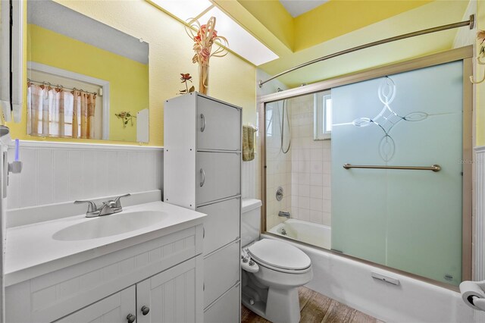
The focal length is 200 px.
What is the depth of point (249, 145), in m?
1.920
